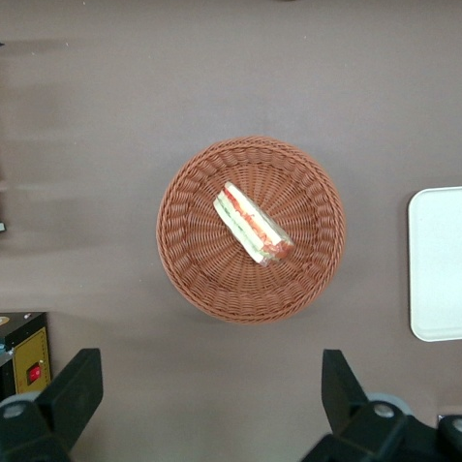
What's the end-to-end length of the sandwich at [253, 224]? 0.144 m
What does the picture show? A wrapped sandwich sits in a round brown wicker basket on a grey surface, with a white tray to the right, a black and yellow device at the lower left, and black gripper fingers at the bottom.
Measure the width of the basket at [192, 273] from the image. 0.295 m
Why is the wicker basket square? The wicker basket is actually round, not square.
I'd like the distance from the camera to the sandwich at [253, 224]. 0.545 m
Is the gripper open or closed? The gripper is open, with its two black fingers spread wide apart.
